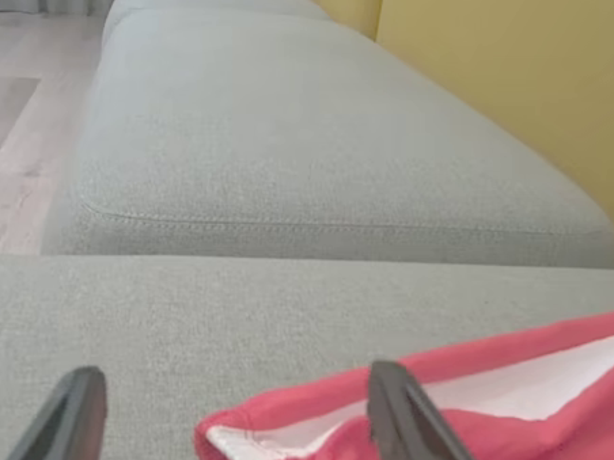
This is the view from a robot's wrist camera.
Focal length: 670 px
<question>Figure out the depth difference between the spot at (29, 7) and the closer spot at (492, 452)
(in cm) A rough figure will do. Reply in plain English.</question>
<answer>That's about 323 cm.</answer>
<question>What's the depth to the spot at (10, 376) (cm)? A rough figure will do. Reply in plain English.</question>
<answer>It's roughly 28 cm from the lens.</answer>
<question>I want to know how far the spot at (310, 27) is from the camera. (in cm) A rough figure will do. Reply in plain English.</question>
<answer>About 136 cm.</answer>
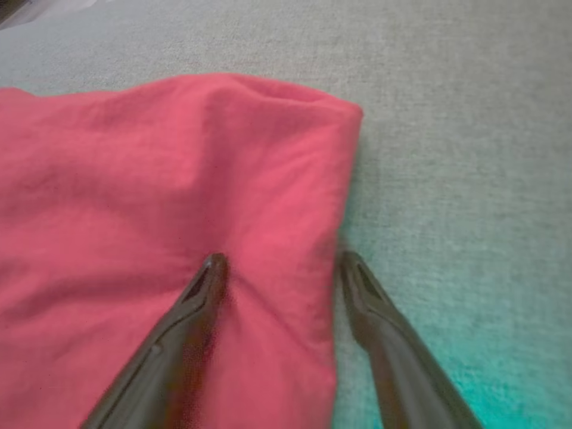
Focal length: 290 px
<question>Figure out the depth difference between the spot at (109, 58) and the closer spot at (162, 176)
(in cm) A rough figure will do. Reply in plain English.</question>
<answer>That's about 11 cm.</answer>
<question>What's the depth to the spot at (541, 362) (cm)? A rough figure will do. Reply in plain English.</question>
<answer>It's roughly 7 cm from the lens.</answer>
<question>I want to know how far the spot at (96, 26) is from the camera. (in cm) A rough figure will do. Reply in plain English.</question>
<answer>About 25 cm.</answer>
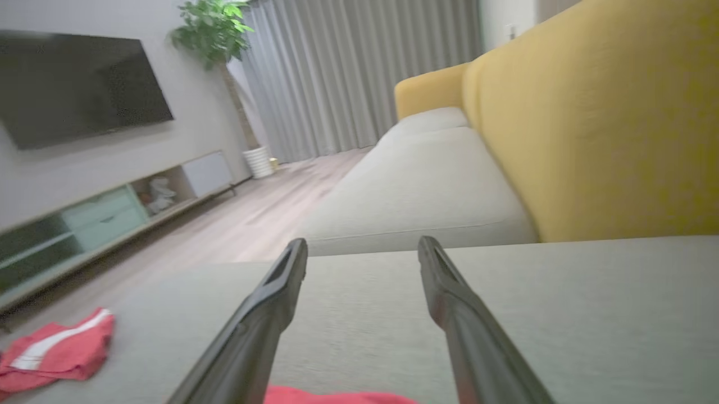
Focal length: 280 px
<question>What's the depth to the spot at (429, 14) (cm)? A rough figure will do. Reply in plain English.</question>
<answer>It's roughly 304 cm from the lens.</answer>
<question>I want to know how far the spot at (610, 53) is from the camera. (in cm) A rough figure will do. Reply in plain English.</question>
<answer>About 34 cm.</answer>
